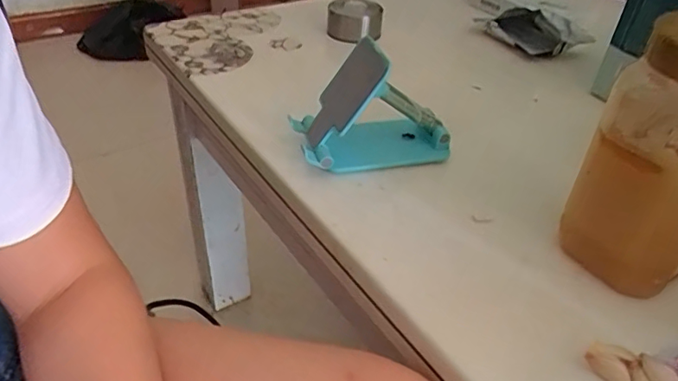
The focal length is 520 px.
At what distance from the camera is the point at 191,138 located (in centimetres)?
68.7

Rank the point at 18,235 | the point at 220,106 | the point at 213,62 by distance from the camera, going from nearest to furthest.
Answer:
the point at 18,235, the point at 220,106, the point at 213,62

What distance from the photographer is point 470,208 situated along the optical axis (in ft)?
1.294

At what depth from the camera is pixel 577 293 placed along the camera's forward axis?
33.4 centimetres

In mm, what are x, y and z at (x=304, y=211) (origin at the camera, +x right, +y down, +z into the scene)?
(-26, 16, 398)

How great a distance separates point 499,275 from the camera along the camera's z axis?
0.346 meters

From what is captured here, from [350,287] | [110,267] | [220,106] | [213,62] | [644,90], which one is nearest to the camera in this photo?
[644,90]

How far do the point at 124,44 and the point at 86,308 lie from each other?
1500 mm

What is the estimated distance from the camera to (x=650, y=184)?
0.977 feet

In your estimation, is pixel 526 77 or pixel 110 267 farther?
pixel 526 77

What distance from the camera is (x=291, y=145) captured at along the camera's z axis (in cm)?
44.2

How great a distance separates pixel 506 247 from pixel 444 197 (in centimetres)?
6.0

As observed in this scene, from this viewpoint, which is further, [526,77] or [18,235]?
[526,77]

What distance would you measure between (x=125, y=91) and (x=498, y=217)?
145.8 centimetres

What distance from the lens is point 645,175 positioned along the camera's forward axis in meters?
0.300

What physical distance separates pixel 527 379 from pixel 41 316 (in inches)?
10.61

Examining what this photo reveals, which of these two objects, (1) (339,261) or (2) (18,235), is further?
(1) (339,261)

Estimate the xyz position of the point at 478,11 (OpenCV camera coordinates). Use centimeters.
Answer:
(19.1, -24.4, 71.6)

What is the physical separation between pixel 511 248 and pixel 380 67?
15.8 centimetres

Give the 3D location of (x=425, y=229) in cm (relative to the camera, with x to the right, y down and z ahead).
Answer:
(6.2, 2.8, 37.8)

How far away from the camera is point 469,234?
0.378 m

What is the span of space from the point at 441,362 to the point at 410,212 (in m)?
0.125

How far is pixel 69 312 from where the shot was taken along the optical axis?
291 mm
